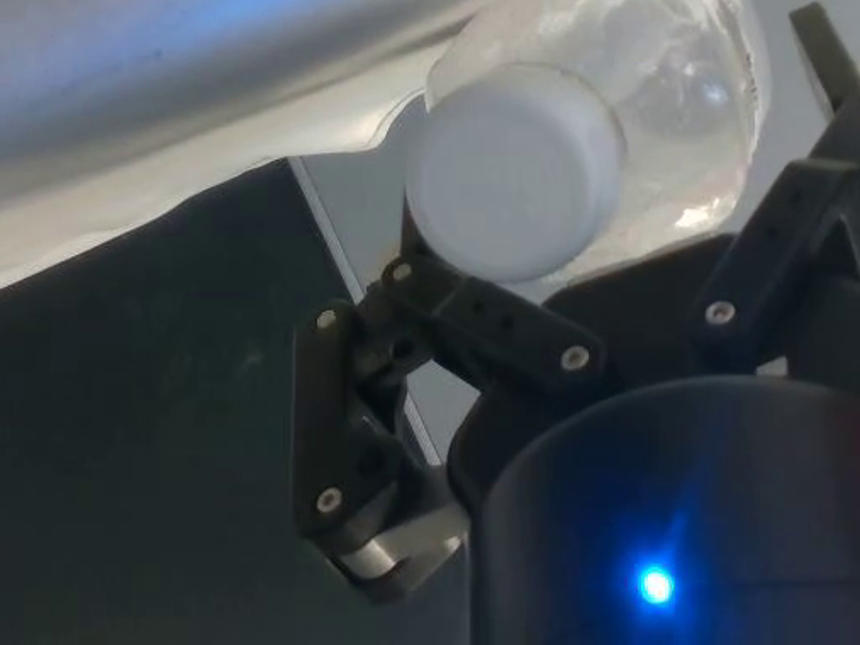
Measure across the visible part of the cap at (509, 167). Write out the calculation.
Actual size ≈ 3.0 cm
Edges: (441, 99), (587, 246)
Size in pixels = √((587 − 441)² + (246 − 99)²) = 207 px
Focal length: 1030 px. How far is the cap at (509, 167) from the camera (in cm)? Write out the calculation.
Depth = focal length × actual size / size in pixels = 1030 × 3.0 / 207 = 14.9 cm
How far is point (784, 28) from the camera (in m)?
1.117
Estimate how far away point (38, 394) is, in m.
0.915
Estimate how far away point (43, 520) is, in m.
0.893
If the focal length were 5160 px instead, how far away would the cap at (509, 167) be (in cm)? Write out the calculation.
Depth = focal length × actual size / size in pixels = 5160 × 3.0 / 207 = 74.8 cm
